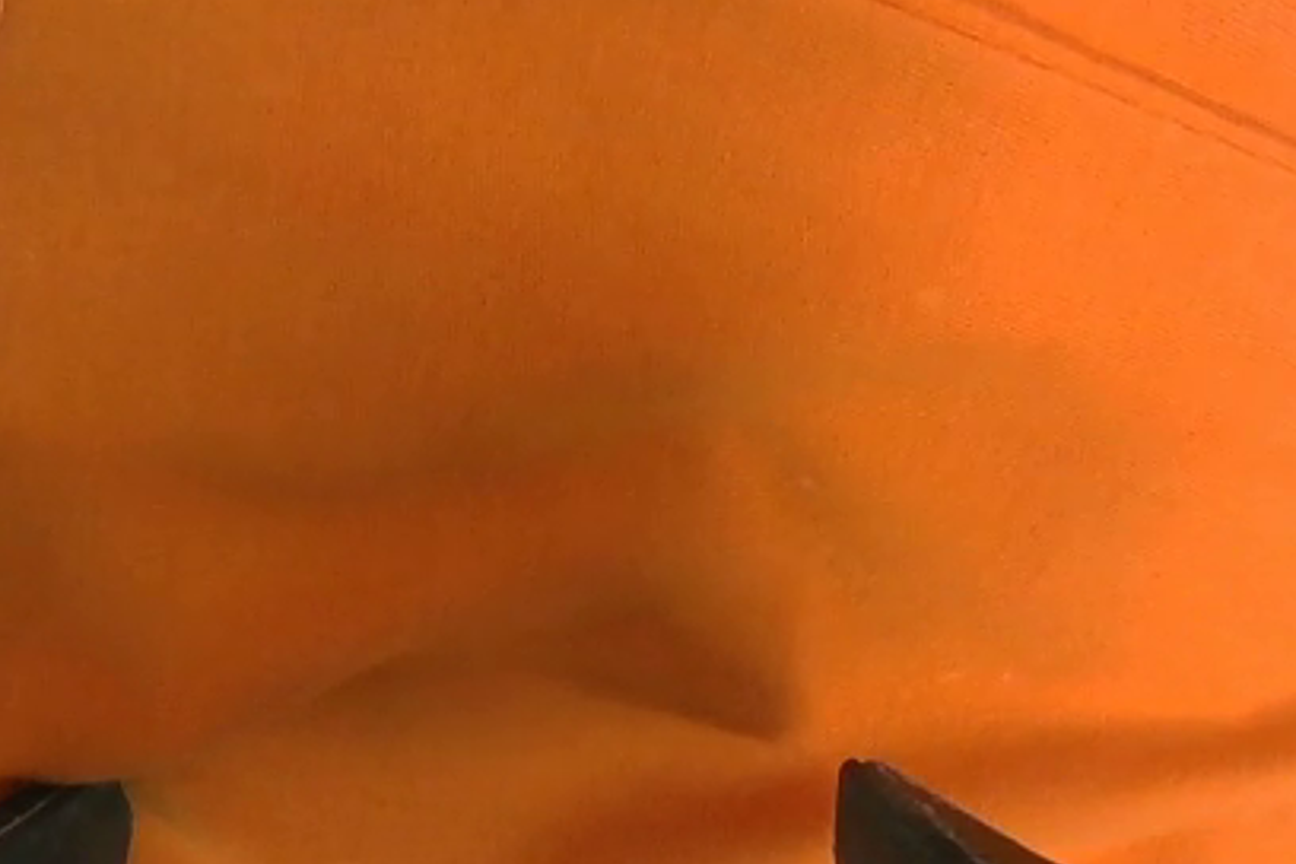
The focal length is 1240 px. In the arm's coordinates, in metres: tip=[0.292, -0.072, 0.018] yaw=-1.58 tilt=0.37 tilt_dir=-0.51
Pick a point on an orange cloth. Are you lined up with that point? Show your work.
Orange cloth: pixel (452, 347)
Spot straight below the gripper: (472, 781)
Gap right in the image ≈ 0.000 m
Gap up in the image ≈ 0.053 m
Image right, in the arm's axes = (cos(yaw), sin(yaw)) = (cos(-1.58), sin(-1.58)) = (-0.009, -1.000)
Image up, in the arm's axes = (-sin(yaw), cos(yaw)) = (1.000, -0.009)
Move = gap right · image right + gap up · image up = 0.000 · (-0.009, -1.000) + 0.053 · (1.000, -0.009) = (0.053, 0.000) m
New position = tip + move = (0.292, -0.072) + (0.053, 0.000) = (0.345, -0.072) m
Distance to move = √(0.053² + 0.000²) = 0.053 m
Lined up (within 0.02 m)? 0.053 ≥ 0.02, so no
